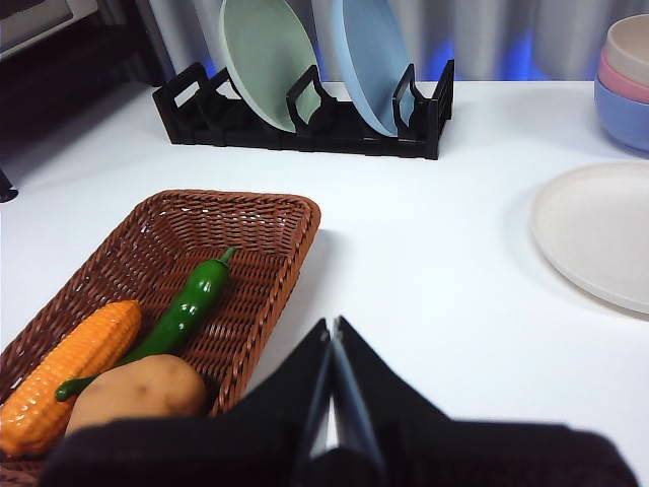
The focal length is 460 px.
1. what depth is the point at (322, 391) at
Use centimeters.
10.0cm
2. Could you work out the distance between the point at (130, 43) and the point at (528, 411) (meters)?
0.831m
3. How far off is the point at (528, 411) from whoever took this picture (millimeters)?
324mm
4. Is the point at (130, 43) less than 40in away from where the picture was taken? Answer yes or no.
yes
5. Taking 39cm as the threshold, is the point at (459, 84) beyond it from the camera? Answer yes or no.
yes
